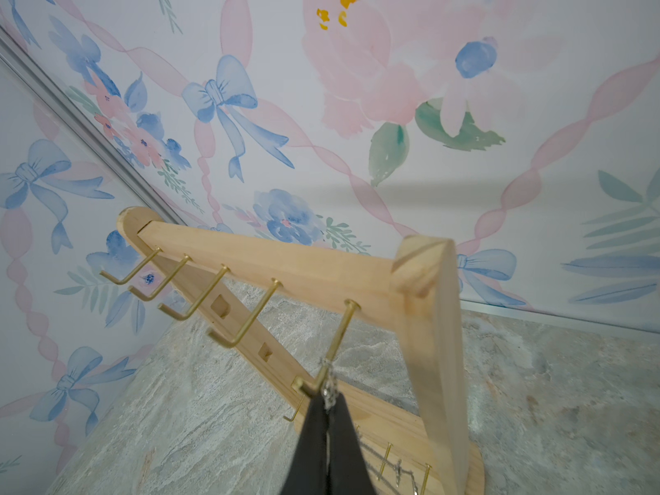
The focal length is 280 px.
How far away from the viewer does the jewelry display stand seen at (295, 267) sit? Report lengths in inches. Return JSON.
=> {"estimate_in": 4.5}
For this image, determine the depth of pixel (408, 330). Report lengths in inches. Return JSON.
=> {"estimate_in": 3.4}
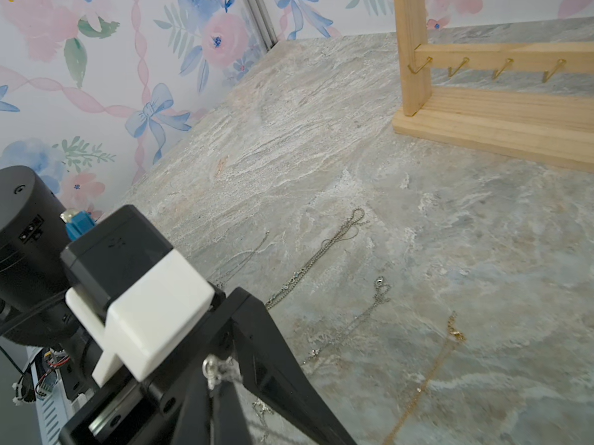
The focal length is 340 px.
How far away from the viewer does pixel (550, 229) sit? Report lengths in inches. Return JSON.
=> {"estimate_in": 14.8}
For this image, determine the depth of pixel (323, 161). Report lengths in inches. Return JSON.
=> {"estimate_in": 21.0}
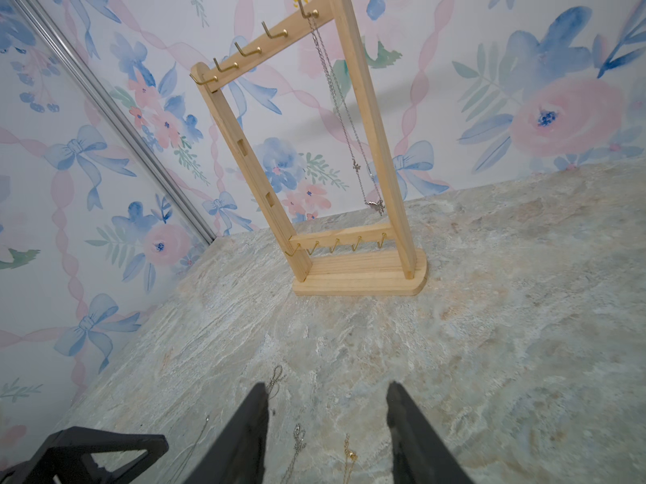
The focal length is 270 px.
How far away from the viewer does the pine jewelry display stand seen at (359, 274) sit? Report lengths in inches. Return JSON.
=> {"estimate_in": 18.8}
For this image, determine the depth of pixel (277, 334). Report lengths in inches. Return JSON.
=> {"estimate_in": 18.7}
